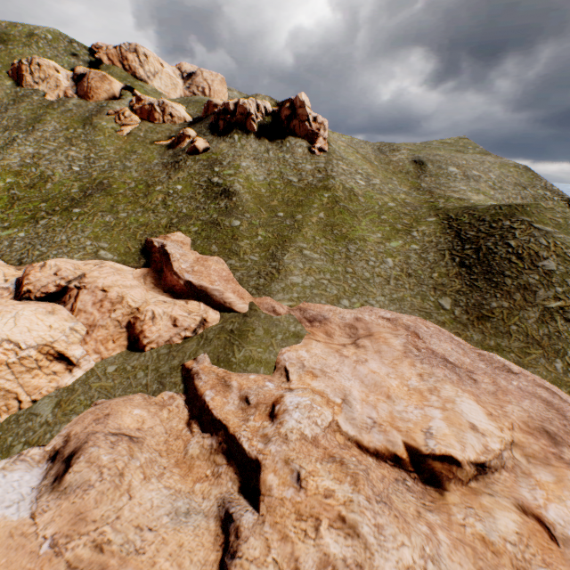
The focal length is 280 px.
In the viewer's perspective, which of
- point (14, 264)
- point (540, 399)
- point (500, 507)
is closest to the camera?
point (500, 507)

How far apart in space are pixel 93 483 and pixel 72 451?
3.09 meters

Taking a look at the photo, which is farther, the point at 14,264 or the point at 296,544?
the point at 14,264

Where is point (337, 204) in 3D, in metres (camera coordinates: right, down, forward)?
(7.89, -12.00, 42.44)

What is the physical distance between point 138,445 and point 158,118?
70863 mm

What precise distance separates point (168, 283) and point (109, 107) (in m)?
59.2

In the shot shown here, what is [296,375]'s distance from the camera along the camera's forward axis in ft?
70.0

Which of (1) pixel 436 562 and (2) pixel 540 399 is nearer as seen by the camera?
(1) pixel 436 562

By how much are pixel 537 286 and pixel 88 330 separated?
42.0 m

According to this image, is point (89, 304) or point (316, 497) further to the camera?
point (89, 304)

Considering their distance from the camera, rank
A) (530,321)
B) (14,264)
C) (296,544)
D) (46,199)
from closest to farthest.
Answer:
(296,544) < (530,321) < (14,264) < (46,199)

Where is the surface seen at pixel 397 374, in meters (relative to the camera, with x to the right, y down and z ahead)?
(8.34, 6.63, 21.11)

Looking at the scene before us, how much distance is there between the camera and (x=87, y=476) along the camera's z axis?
13.4 m

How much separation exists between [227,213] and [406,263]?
24619 millimetres

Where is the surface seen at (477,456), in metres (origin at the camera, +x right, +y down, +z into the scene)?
(11.16, 9.93, 16.50)

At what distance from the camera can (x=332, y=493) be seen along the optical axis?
13000 mm

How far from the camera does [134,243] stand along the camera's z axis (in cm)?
3684

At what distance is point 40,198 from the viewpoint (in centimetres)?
4353

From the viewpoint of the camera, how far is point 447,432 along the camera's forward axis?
17.0m

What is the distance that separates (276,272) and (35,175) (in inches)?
1823

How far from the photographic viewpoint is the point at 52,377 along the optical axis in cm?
2281

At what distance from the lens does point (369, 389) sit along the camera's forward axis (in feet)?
65.3

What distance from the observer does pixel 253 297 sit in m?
28.4
